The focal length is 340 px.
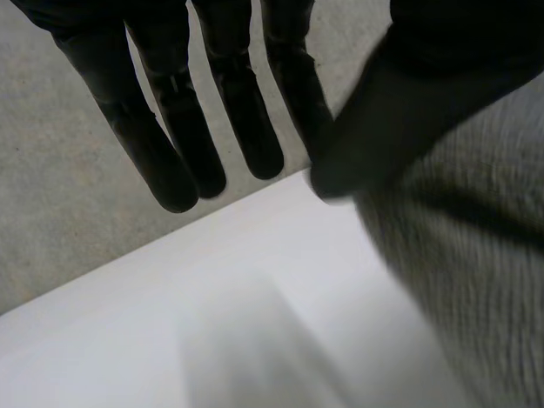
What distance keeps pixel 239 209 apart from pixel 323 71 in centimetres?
29.8

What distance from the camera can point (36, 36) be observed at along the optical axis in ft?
1.559

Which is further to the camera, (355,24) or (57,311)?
(355,24)

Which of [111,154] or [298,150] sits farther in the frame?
[298,150]

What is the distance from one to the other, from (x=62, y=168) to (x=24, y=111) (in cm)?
9.1

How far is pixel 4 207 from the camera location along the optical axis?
1.677ft

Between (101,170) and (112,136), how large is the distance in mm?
58

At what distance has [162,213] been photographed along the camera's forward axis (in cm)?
59.1

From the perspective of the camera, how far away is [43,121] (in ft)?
1.645

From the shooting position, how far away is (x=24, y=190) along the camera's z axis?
0.514 meters

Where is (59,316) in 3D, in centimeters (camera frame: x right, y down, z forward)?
(-28.3, 15.0, 45.2)

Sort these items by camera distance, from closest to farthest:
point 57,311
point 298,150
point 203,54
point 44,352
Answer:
point 44,352
point 57,311
point 203,54
point 298,150

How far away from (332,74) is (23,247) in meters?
0.599

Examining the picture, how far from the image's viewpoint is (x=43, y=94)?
49.4cm

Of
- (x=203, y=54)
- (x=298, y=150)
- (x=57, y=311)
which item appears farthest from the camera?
(x=298, y=150)

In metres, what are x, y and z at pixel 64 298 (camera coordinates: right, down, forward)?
(-0.306, 0.141, 0.502)

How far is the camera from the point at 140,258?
0.531 m

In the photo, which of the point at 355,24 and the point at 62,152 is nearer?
the point at 62,152

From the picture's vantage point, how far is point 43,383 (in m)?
0.325

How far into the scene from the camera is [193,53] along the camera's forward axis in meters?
0.546

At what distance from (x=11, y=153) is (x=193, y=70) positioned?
29.6 centimetres

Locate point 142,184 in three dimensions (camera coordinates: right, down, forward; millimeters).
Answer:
(-216, -32, 569)

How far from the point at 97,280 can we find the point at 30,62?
32.7 cm
